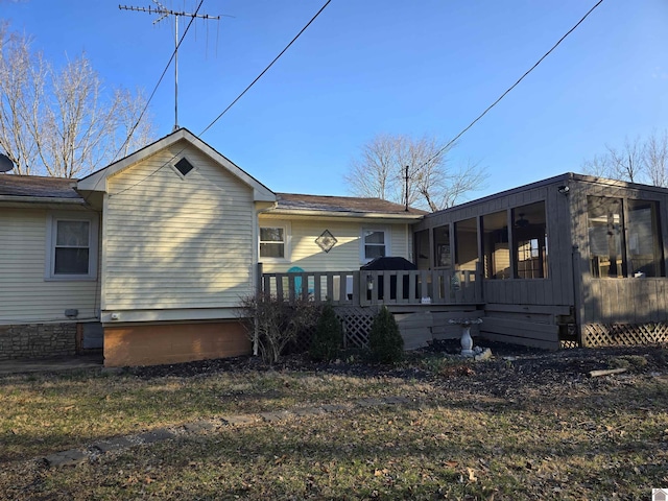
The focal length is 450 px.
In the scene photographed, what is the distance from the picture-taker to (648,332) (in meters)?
10.2

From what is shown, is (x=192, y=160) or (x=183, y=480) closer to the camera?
(x=183, y=480)

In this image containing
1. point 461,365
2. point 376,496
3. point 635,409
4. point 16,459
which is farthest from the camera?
point 461,365

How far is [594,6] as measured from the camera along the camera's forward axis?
7.23 meters

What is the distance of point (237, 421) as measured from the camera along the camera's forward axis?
201 inches

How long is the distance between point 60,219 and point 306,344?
6329 millimetres

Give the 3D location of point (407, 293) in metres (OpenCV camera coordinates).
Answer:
(1.72, 1.01, 10.55)

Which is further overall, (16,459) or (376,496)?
(16,459)

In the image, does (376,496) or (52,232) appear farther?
(52,232)

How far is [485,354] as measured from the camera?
8.75 meters

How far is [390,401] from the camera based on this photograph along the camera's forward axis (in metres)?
5.89

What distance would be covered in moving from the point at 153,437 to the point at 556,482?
3.69 metres

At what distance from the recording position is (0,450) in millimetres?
4258

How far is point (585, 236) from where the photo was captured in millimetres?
9422

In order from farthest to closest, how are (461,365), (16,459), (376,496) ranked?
1. (461,365)
2. (16,459)
3. (376,496)

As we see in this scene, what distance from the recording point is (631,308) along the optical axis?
9.98 metres

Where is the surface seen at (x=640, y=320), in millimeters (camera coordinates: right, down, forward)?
(6843, 1574, 10078)

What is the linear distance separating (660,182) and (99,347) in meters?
31.2

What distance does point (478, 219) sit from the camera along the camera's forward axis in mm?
11766

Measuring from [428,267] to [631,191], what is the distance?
224 inches

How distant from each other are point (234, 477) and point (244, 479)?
0.32ft

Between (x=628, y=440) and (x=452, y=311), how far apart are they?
22.1ft

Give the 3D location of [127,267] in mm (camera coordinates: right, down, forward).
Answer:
(-4076, 341, 8922)
